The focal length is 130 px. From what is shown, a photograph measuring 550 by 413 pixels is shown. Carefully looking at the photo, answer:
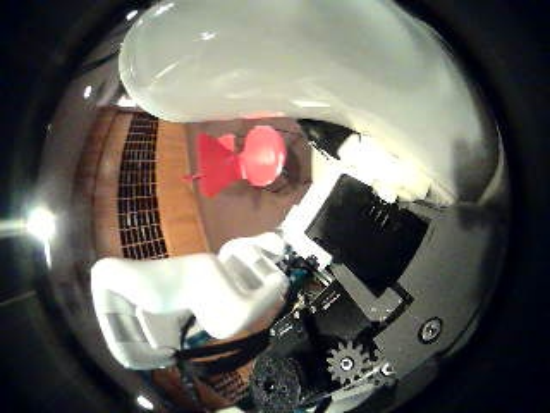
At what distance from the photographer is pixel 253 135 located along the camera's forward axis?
1.007 metres

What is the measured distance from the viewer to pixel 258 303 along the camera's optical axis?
0.168 m

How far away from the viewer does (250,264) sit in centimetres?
25.0

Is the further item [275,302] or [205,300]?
[275,302]

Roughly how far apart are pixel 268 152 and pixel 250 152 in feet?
0.678

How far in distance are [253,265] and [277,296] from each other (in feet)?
0.251

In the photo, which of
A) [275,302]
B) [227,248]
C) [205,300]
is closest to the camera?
[205,300]

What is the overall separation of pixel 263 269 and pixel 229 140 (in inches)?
54.38

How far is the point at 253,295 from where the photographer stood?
0.179 meters

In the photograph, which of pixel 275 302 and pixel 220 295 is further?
pixel 275 302

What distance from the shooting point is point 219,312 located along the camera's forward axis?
13.6 centimetres

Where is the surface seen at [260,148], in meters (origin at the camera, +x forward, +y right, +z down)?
(1.017, -0.116, -0.447)

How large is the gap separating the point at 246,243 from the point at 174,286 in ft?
0.588

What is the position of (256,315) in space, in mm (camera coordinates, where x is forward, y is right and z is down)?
(155, -26, 166)

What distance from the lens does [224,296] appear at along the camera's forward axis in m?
0.152

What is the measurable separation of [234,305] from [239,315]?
0.016 m

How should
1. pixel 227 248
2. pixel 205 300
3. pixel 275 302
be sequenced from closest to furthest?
pixel 205 300, pixel 275 302, pixel 227 248

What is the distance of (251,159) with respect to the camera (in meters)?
1.085

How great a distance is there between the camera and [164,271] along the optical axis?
136 millimetres

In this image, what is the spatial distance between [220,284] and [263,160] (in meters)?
0.962

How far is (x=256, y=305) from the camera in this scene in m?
0.163

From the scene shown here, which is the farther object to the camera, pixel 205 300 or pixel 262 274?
pixel 262 274

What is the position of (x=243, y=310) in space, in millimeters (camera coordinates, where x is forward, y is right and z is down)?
(146, -43, 147)
